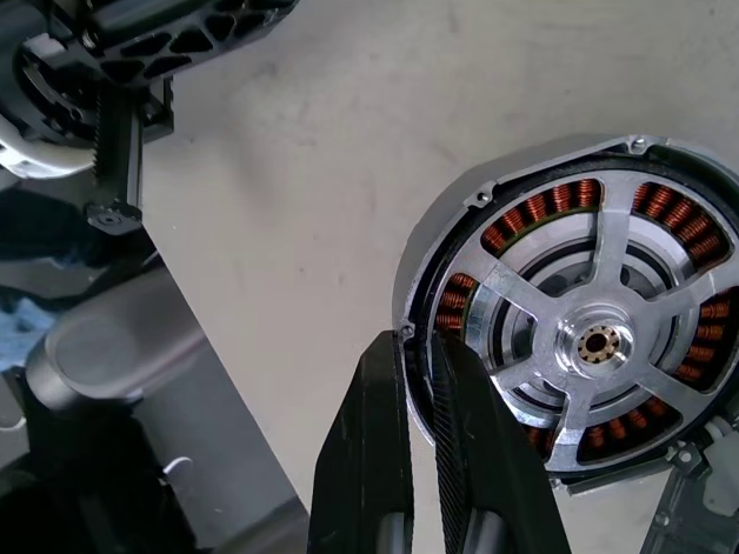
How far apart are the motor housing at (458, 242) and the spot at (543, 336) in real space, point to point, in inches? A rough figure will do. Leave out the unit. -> 1
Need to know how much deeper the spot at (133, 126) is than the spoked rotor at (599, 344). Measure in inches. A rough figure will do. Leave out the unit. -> 2
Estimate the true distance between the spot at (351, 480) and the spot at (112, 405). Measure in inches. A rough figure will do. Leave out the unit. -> 15
